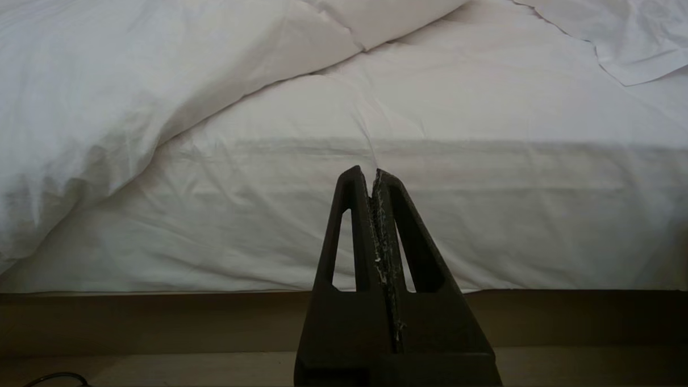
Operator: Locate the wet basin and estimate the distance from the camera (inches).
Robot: This photo doesn't show any wet basin.
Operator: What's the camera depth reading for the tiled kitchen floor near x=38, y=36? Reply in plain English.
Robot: I can't see the tiled kitchen floor here.
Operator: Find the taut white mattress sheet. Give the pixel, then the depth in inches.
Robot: x=491, y=217, 17.0 inches
